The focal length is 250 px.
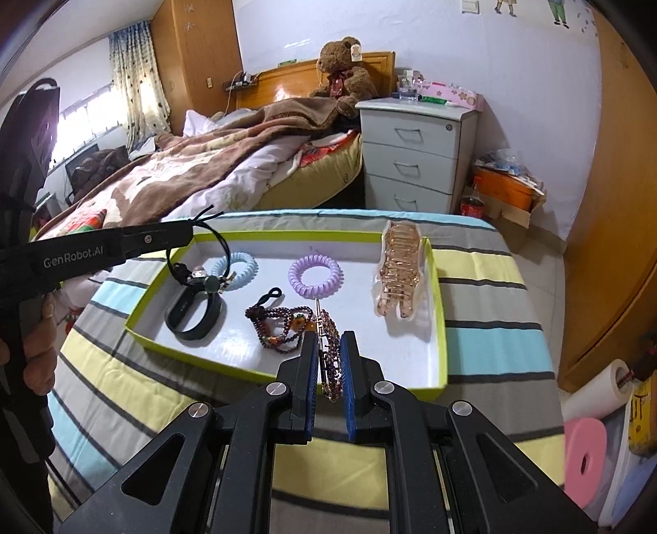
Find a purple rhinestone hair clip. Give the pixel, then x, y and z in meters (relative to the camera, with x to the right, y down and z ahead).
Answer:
(331,357), at (0.002, 0.037, 0.112)

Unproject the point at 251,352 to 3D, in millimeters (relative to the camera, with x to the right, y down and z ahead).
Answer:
(-62, 63, 196)

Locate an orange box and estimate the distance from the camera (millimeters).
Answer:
[505,189], 817 millimeters

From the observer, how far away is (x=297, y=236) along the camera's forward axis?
262mm

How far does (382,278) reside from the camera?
0.186 m

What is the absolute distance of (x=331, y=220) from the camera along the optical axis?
32.4 cm

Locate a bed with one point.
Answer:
(205, 164)

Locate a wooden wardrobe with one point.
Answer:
[616,206]

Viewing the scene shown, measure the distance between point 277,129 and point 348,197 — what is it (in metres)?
0.480

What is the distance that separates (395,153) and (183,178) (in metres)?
0.784

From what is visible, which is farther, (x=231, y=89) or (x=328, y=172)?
(x=231, y=89)

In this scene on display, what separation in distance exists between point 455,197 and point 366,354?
0.908 m

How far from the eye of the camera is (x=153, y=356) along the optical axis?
198 mm

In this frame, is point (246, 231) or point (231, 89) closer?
point (246, 231)

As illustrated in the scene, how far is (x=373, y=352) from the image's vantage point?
0.187 metres

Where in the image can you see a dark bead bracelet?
[279, 325]

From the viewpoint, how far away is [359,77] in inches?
32.87

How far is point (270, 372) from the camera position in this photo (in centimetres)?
18.2

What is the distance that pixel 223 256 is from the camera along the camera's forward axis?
0.966 feet

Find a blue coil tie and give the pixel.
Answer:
(242, 265)

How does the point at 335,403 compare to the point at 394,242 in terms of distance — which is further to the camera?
the point at 394,242

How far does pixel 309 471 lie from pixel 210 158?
3.636ft

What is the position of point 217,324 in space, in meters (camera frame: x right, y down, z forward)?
(-0.102, 0.045, 0.219)
